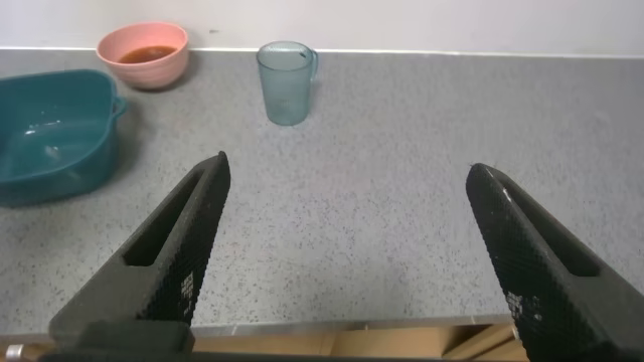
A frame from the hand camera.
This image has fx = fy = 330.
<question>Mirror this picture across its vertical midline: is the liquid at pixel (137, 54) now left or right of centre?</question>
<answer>right</answer>
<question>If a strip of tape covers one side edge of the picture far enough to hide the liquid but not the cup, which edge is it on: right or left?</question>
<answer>left</answer>
